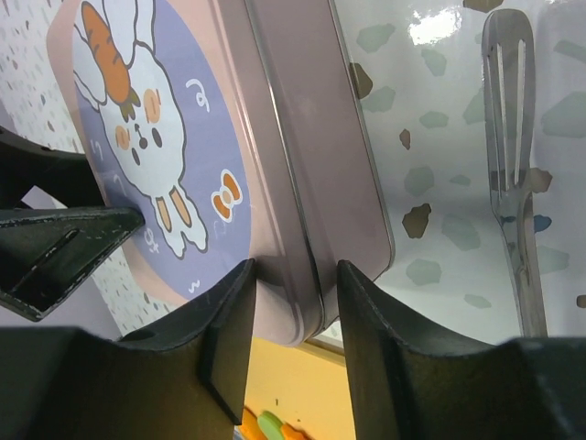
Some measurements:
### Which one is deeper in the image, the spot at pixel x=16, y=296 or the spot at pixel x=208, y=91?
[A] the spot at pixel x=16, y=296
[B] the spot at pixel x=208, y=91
A

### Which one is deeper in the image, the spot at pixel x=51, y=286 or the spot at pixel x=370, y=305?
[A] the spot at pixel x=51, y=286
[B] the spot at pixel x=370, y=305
A

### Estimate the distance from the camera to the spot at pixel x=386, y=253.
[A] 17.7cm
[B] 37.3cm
A

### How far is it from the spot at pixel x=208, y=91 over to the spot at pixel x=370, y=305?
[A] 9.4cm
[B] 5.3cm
A

